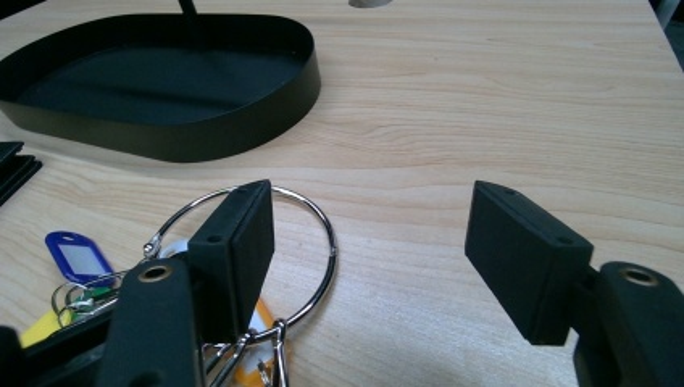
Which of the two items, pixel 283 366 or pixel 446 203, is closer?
pixel 283 366

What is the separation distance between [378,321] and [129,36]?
1.274ft

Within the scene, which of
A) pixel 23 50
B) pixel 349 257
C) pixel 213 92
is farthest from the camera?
pixel 23 50

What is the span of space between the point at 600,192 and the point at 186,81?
30.6cm

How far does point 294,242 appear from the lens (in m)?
0.170

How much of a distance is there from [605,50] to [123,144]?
345mm

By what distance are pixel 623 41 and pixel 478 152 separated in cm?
17.4

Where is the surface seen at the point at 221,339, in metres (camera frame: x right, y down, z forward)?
(-0.025, 0.031, 0.074)

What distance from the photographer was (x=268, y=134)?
0.732 ft

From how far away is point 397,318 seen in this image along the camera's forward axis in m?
0.138

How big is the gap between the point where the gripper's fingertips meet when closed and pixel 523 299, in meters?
0.051

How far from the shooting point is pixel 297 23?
27.3cm

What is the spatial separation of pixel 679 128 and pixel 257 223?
0.237m

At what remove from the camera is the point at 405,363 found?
0.127 meters

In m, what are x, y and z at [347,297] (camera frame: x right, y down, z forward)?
(0.003, 0.044, 0.147)

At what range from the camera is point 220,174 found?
0.690 feet

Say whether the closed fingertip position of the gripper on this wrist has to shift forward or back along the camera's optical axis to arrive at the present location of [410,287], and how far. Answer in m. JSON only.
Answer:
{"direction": "forward", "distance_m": 0.034}

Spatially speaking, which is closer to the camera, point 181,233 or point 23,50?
point 181,233

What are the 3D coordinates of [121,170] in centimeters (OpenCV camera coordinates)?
(-14.2, -1.5, 22.5)

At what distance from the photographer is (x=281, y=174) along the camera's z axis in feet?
0.669

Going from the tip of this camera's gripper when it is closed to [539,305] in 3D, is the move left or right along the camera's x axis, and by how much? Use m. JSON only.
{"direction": "right", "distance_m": 0.032}

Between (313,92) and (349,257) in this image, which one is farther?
(313,92)

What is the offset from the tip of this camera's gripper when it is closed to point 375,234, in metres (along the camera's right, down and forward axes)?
(0.007, 0.013, 0.055)

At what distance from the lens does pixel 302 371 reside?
12.9 cm

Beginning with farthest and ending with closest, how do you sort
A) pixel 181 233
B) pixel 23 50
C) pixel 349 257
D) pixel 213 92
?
pixel 23 50, pixel 213 92, pixel 181 233, pixel 349 257

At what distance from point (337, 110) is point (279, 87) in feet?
0.155

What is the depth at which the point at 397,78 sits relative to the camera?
0.262 m
